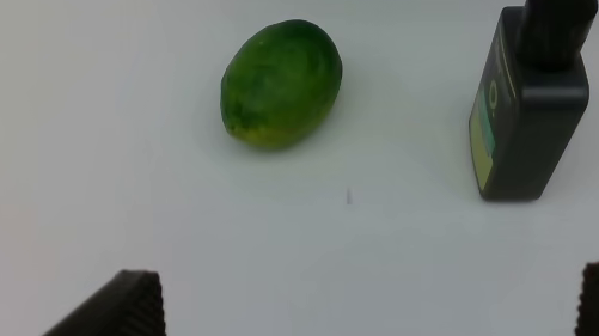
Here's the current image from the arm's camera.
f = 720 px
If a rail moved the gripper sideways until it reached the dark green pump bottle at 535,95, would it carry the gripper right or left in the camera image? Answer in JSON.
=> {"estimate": "right"}
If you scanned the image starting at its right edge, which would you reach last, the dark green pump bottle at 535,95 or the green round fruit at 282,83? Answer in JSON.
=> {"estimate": "the green round fruit"}
